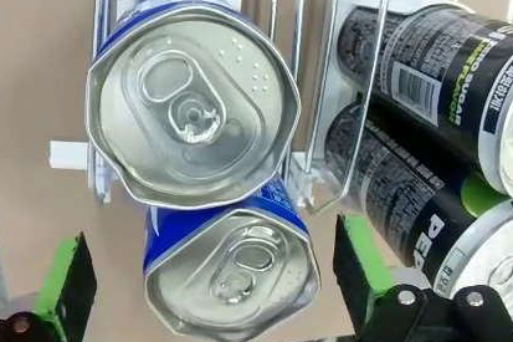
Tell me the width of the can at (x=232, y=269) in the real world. 4.9 cm
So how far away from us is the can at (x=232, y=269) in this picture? 12.1 cm
